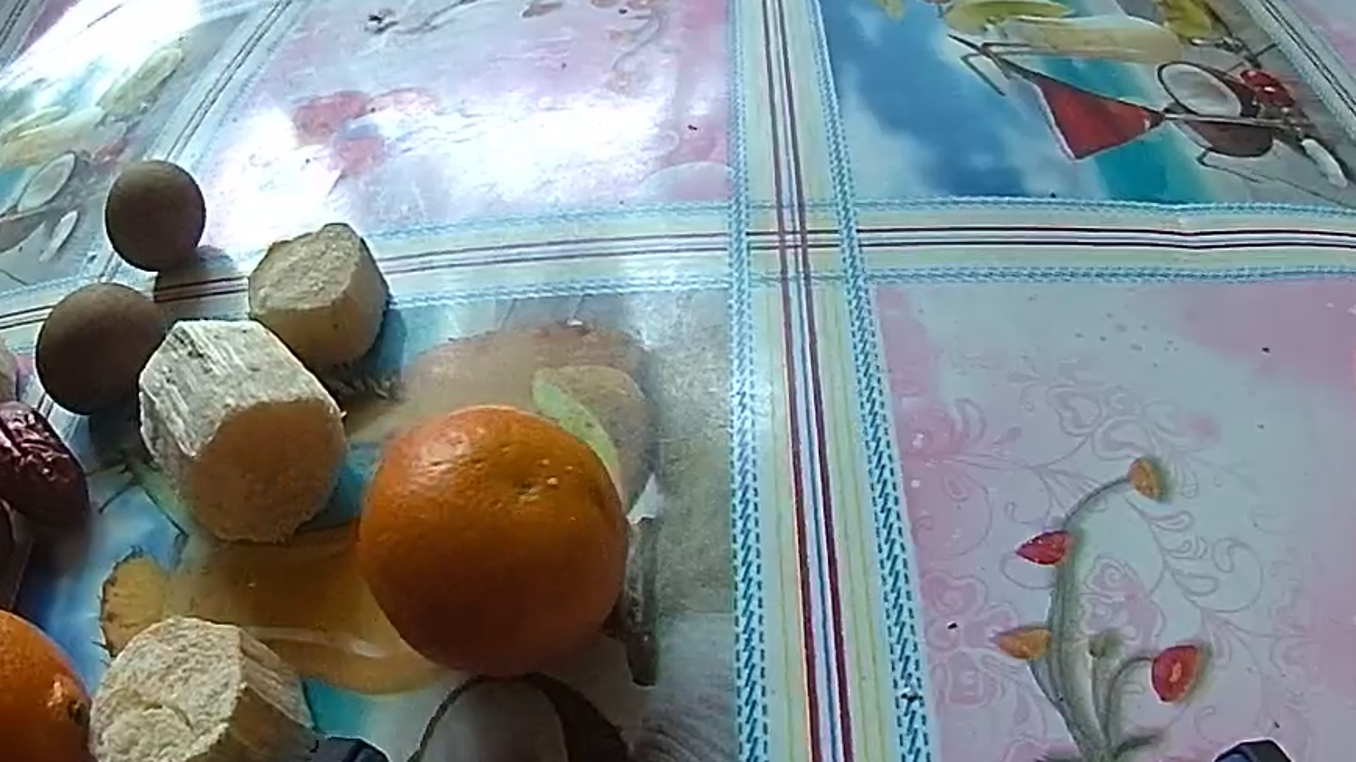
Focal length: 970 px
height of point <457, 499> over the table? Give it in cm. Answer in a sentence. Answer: Point <457, 499> is 2.6 cm above the table.
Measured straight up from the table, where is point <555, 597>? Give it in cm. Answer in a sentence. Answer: Point <555, 597> is 1.9 cm above the table.
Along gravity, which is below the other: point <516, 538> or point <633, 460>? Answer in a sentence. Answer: Of point <516, 538> and point <633, 460>, point <633, 460> is lower.
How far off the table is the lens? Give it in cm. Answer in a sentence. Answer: The lens's height over the table is 11.5 cm.
